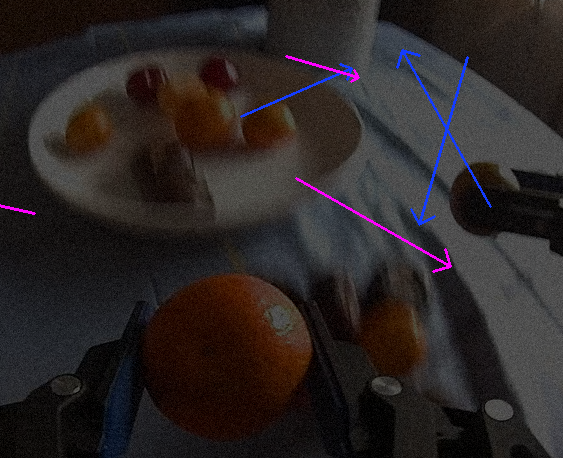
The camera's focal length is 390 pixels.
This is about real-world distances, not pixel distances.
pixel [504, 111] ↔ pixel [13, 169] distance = 54.9 cm.
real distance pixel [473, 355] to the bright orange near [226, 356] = 17.1 cm.
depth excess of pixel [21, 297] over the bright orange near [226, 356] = 9.4 cm.
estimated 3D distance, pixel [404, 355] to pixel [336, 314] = 3.7 cm.
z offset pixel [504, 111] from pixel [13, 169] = 18.3 cm.
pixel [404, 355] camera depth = 16.3 cm.
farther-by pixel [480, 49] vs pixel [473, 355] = 109.6 cm.
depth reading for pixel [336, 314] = 17.5 cm.
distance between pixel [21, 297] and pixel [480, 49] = 164.2 cm.
